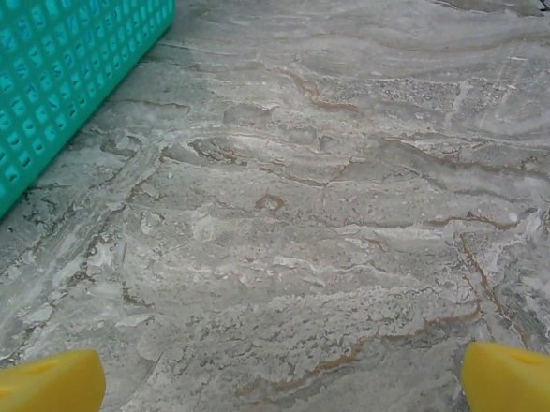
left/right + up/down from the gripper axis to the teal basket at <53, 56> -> To center the teal basket at <53, 56> on the tool axis, the gripper moves 11.4 centimeters left and 7.1 centimeters up.
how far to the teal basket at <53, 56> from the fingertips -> The fingertips are 19.0 centimeters from the teal basket at <53, 56>.
